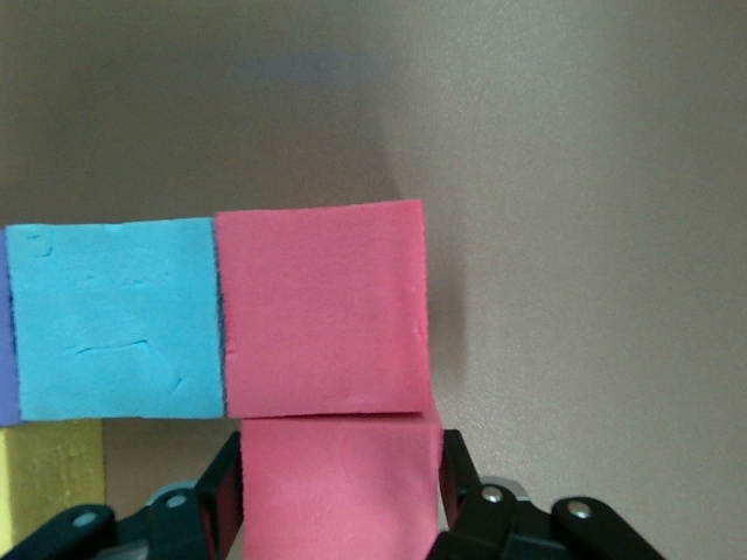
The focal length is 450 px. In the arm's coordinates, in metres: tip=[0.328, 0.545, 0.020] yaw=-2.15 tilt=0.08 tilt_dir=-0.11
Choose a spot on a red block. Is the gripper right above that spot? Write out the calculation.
Red block: pixel (339, 489)
Where the gripper would land: (346, 446)
Error right in the picture ≈ 0.001 m
Error up in the picture ≈ 0.001 m
Picture right, in the arm's axes = (cos(yaw), sin(yaw)) = (cos(-2.15), sin(-2.15)) = (-0.547, -0.837)
Picture up, in the arm's axes = (-sin(yaw), cos(yaw)) = (0.837, -0.547)
Move = error right × picture right + error up × picture up = 0.001 × (-0.547, -0.837) + 0.001 × (0.837, -0.547) = (0.000, -0.001) m
Goal = tip + move = (0.328, 0.545) + (0.000, -0.001) = (0.328, 0.544) m
Length of the move = √(0.000² + (-0.001)²) = 0.001 m
Lined up (within 0.02 m)? 0.001 < 0.02, so yes
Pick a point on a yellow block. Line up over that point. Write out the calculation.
Yellow block: pixel (47, 478)
Where the gripper would land: (346, 446)
Error right in the picture ≈ -0.102 m
Error up in the picture ≈ -0.005 m
Picture right, in the arm's axes = (cos(yaw), sin(yaw)) = (cos(-2.15), sin(-2.15)) = (-0.547, -0.837)
Picture up, in the arm's axes = (-sin(yaw), cos(yaw)) = (0.837, -0.547)
Move = error right × picture right + error up × picture up = -0.102 × (-0.547, -0.837) + (-0.005) × (0.837, -0.547) = (0.052, 0.088) m
Goal = tip + move = (0.328, 0.545) + (0.052, 0.088) = (0.380, 0.633) m
Length of the move = √(0.052² + 0.088²) = 0.102 m
Lined up to begin with (within 0.02 m)? 0.102 ≥ 0.02, so no
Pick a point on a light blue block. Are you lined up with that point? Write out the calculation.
Light blue block: pixel (118, 315)
Where the gripper would land: (346, 446)
Error right in the picture ≈ -0.061 m
Error up in the picture ≈ 0.053 m
Picture right, in the arm's axes = (cos(yaw), sin(yaw)) = (cos(-2.15), sin(-2.15)) = (-0.547, -0.837)
Picture up, in the arm's axes = (-sin(yaw), cos(yaw)) = (0.837, -0.547)
Move = error right × picture right + error up × picture up = -0.061 × (-0.547, -0.837) + 0.053 × (0.837, -0.547) = (0.078, 0.022) m
Goal = tip + move = (0.328, 0.545) + (0.078, 0.022) = (0.406, 0.567) m
Length of the move = √(0.078² + 0.022²) = 0.081 m
Lined up (within 0.02 m)? 0.081 ≥ 0.02, so no
